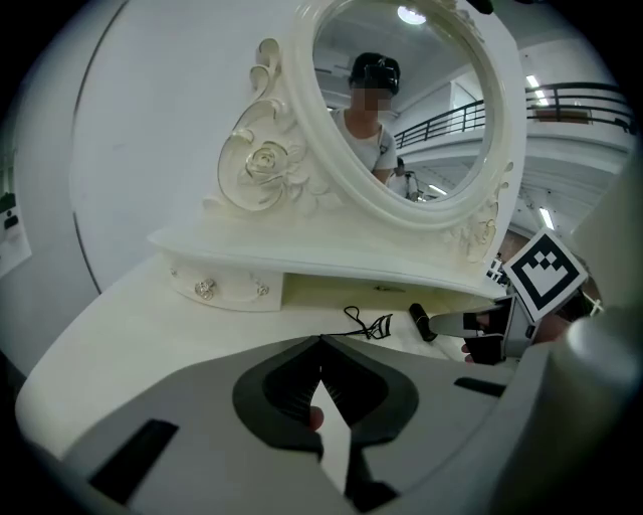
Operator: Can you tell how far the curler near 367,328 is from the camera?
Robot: roughly 20.6 centimeters
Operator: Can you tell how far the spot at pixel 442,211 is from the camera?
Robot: roughly 24.4 centimeters
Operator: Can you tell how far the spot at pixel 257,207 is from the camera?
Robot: roughly 23.3 centimeters
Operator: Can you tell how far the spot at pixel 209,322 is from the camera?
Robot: roughly 15.3 centimeters
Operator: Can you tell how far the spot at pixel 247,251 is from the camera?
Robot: roughly 14.2 centimeters
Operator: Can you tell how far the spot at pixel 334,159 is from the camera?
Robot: roughly 20.3 centimeters
